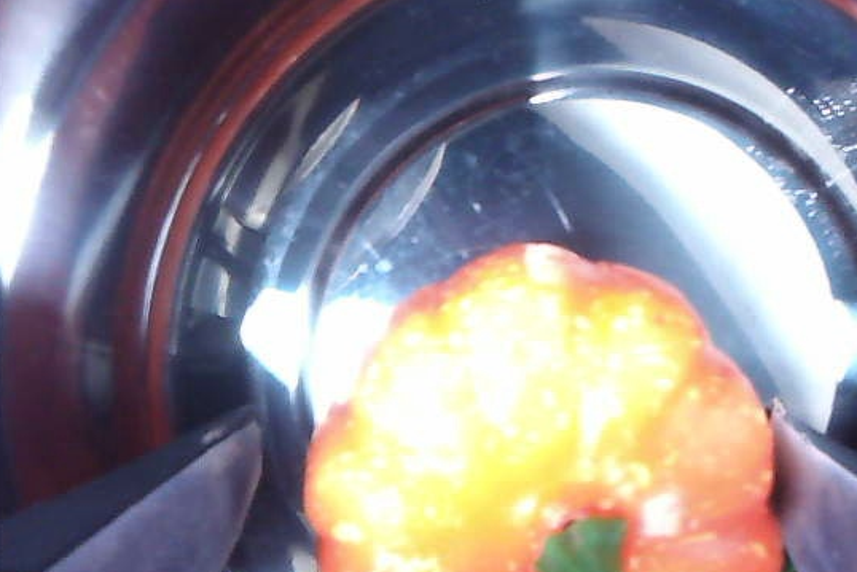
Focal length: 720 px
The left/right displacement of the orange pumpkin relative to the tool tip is 0.1 inches right.
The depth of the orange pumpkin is 3.8 inches.
